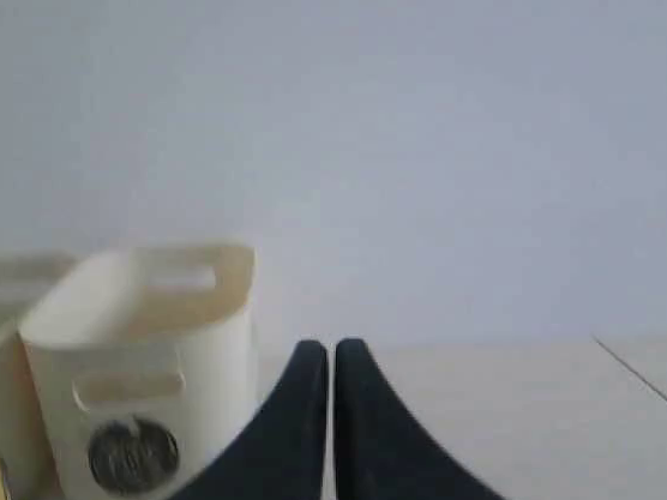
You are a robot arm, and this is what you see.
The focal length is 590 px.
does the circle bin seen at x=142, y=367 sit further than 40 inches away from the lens no
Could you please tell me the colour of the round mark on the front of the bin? Dark grey or black
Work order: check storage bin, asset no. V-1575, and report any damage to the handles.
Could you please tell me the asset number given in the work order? The asset number in the work order is V-1575.
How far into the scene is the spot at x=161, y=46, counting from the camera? 23.8 inches
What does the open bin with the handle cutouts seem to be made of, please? The bin seems to be made of smooth, moulded plastic.
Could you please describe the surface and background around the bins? The bins stand on a pale, flat surface in front of a plain, light wall.
